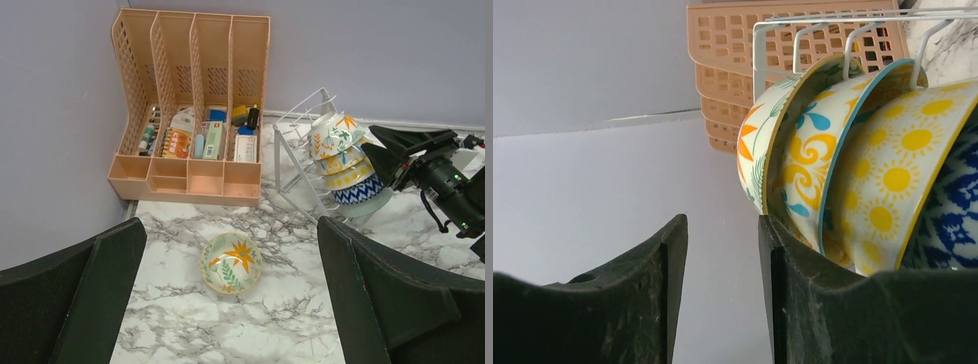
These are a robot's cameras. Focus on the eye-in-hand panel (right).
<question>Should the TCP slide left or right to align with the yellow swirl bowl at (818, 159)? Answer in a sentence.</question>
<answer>The yellow swirl bowl at (818, 159) lies to the gripper's right.</answer>
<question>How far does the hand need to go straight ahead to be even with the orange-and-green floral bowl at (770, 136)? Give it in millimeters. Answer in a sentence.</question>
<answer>For the fingertips to be even with the orange-and-green floral bowl at (770, 136), the arm must advance 30mm.</answer>
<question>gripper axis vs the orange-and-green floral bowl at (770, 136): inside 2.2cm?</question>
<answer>no</answer>
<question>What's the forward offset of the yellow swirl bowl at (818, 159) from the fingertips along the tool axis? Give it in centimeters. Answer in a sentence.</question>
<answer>The remaining forward travel before the fingers are even with the yellow swirl bowl at (818, 159) is 1.0cm.</answer>
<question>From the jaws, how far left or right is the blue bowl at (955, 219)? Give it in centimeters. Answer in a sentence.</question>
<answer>The off-center distance of the blue bowl at (955, 219) from the gripper centerline is 8.2cm right.</answer>
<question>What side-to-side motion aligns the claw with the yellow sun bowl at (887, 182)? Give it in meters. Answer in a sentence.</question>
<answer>Lining my fingers up with the yellow sun bowl at (887, 182) takes a sideways move of 0.064m right.</answer>
